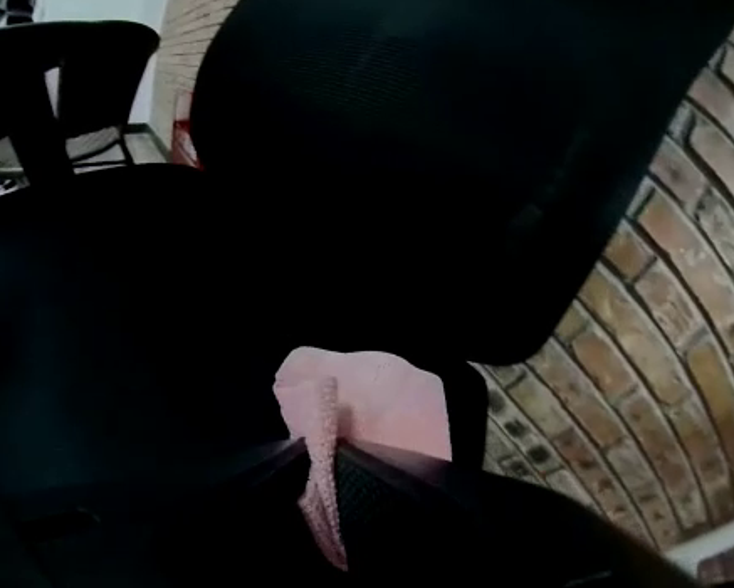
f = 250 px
What's the camera depth reading for point (x=528, y=380)? Measure in m. Digits only.
0.359
Between point (x=523, y=209) and point (x=546, y=393), which is at greater depth?
point (x=546, y=393)
For point (x=318, y=535) and point (x=491, y=442), whose distance to the camera is larger?
point (x=491, y=442)
Point (x=543, y=353): less than 0.1 m from camera? Write 1 for yes and 0 for no.
0
What's the z-distance of point (x=425, y=83) from the camera? Measure in m. Digits only.
0.162
